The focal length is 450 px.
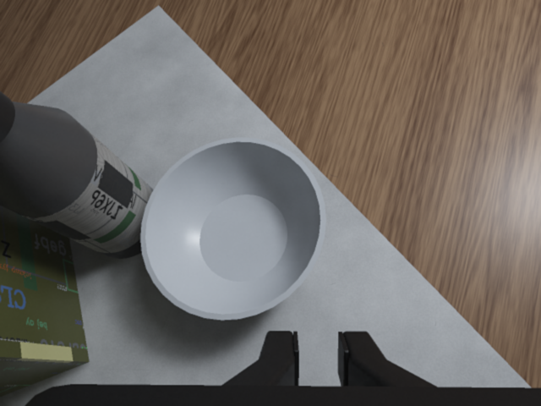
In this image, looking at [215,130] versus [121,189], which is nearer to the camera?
[121,189]

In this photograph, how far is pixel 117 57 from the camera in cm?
35.6

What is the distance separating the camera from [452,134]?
0.918ft

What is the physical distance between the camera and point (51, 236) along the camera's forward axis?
283 millimetres

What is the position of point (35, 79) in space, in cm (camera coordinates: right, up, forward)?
(-19.3, 10.1, 36.7)

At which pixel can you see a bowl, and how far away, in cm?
[233, 228], 28.0 cm

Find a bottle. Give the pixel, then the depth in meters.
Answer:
[68, 179], 0.205 meters

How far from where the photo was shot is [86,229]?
239 mm

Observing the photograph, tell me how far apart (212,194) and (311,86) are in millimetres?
103

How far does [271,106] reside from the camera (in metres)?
0.313

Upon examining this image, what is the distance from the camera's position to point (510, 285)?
0.243 meters

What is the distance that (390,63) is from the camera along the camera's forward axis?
12.10 inches

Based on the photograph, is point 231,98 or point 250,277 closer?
point 250,277

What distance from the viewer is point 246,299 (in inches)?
9.89

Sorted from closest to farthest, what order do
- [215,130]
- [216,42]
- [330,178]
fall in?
1. [330,178]
2. [215,130]
3. [216,42]

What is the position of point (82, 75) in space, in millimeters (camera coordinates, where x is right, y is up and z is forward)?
(-149, 101, 356)

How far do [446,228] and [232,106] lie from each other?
0.540 feet

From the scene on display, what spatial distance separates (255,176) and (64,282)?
13.5 centimetres

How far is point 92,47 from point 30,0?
3.81 inches
